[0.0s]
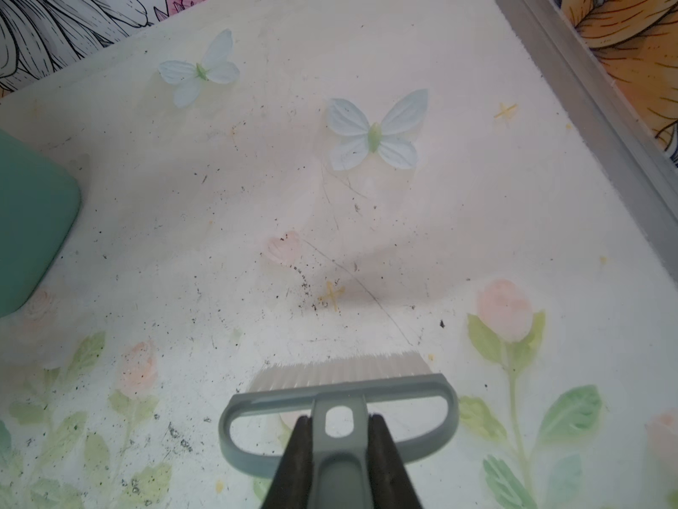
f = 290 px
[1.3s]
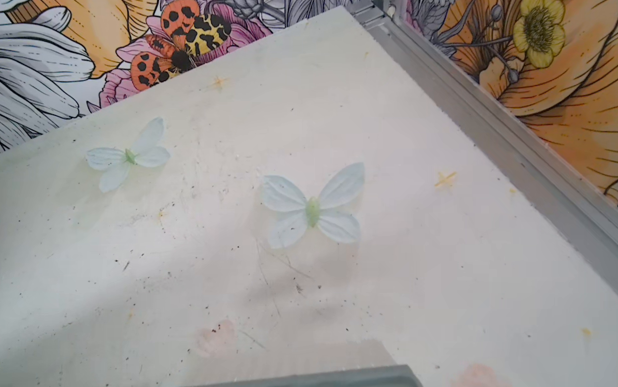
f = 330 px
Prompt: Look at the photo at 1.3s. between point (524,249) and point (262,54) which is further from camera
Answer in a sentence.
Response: Looking at point (524,249) and point (262,54), the one further back is point (262,54).

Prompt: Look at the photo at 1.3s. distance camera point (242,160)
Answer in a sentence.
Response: The camera is separated from point (242,160) by 37 centimeters.

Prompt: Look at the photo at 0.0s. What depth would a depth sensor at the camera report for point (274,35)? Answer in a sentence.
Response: The distance between the lens and point (274,35) is 36 centimeters.

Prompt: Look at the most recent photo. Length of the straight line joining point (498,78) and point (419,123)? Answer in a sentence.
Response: Between point (498,78) and point (419,123), the distance is 13 centimeters.

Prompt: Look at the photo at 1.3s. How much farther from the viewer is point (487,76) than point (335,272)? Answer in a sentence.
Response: Depth-wise, point (487,76) exceeds point (335,272) by 16 centimeters.

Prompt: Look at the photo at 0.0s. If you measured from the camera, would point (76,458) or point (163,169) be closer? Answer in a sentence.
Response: Of point (76,458) and point (163,169), the lower depth value goes to point (76,458).

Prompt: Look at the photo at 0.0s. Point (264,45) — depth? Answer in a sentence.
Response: Point (264,45) has a depth from the camera of 36 centimeters.

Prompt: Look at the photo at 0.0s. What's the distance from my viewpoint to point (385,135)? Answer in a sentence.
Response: Point (385,135) is at a depth of 29 centimeters.

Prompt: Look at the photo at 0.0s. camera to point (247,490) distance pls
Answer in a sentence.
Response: The camera's distance to point (247,490) comes out to 22 centimeters.

